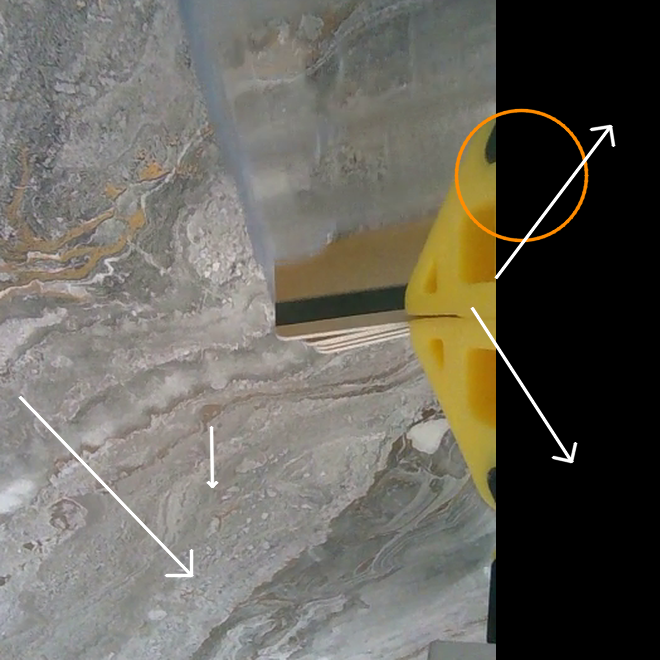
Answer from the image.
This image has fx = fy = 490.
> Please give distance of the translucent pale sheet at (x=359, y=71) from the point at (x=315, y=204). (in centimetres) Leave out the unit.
3.7
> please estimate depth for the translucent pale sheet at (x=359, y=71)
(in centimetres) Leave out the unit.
12.5
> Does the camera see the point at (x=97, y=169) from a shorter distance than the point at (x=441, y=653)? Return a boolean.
True
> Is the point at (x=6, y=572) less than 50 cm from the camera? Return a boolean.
True
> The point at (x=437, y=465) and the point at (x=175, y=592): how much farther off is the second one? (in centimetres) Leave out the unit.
4.4
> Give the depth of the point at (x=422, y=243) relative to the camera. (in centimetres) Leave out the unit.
13.4
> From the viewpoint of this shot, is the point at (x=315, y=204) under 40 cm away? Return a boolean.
True
